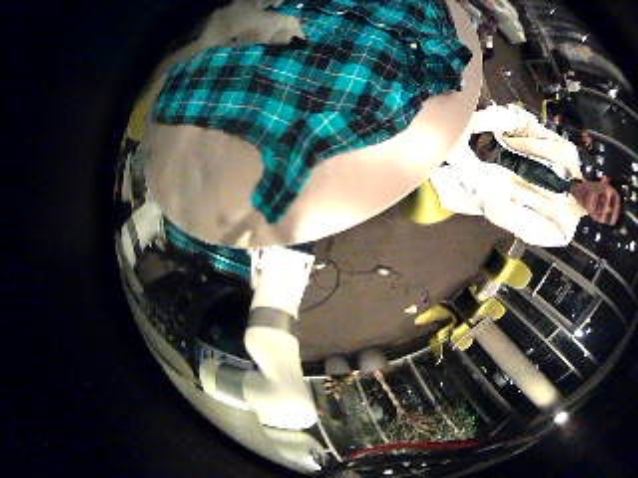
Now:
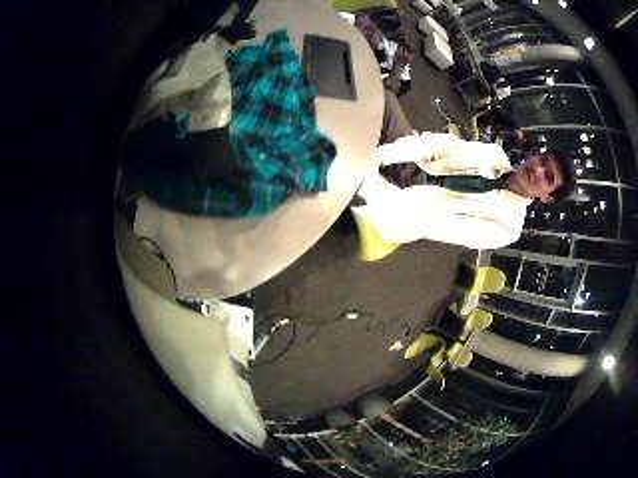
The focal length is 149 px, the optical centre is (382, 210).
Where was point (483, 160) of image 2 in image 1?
[558, 155]
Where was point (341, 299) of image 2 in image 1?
[379, 253]
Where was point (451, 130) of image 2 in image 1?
[519, 107]
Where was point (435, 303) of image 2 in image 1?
[459, 280]
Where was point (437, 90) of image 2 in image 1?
[508, 62]
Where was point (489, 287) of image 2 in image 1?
[512, 282]
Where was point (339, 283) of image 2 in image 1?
[381, 238]
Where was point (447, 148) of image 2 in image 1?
[528, 127]
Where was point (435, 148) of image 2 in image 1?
[518, 125]
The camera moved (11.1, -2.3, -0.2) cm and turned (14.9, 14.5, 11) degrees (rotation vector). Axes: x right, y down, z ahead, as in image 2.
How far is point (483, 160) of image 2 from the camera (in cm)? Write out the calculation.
In image 1: (558, 155)
Lens distortion: too large to triangulate
Depth ≈ 51.2 cm
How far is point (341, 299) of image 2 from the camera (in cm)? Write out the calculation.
In image 1: (379, 253)
Lens distortion: too large to triangulate
Depth ≈ 110.9 cm
